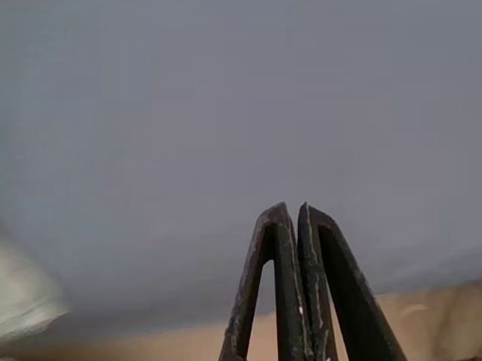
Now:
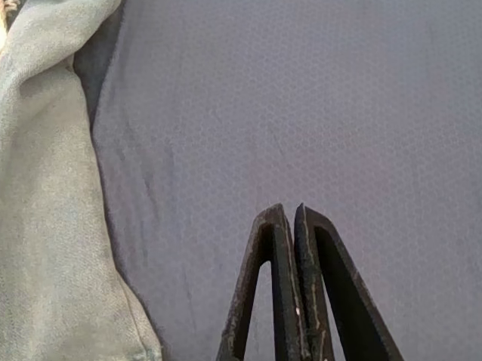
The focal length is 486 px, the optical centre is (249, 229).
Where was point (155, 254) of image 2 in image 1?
[19, 215]
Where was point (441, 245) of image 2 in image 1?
[268, 152]
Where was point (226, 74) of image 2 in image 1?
[39, 18]
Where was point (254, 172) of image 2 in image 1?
[92, 118]
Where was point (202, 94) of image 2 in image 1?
[20, 45]
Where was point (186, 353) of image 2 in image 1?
[73, 292]
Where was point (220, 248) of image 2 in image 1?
[78, 196]
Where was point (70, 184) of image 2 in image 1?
out of view
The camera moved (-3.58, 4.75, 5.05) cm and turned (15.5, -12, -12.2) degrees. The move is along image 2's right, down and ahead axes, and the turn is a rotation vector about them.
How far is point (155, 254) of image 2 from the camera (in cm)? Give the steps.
Same point in image 1: (19, 215)
Lens distortion: small
Corrected for the turn = (19, 215) rotated by (-15.5, 12, 12.2) degrees = (125, 309)
Parallax in y = 309 - 254 = 55 px
Pixels from centre = 309 - 229 = 80 px
Depth = (focal length * move down - pixels from centre * move ahead) / parallax = (486 * 4.75 - 80 * 5.05) / 55 = (2308.5 - 404) / 55 = 1904.5 / 55 = 34.6 cm
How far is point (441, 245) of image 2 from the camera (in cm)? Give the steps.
Same point in image 1: (268, 152)
Lens distortion: small
Corrected for the turn = (268, 152) rotated by (-15.5, 12, 12.2) degrees = (374, 301)
Parallax in x = 374 - 441 = -67 px
Pixels from centre = 374 - 249 = 125 px
Depth = (focal length * move right - pixels from centre * move ahead) / parallax = (486 * (-3.58) - 125 * 5.05) / (-67) = (-1739.88 - 631.25) / (-67) = -2371.13 / (-67) = 35.4 cm
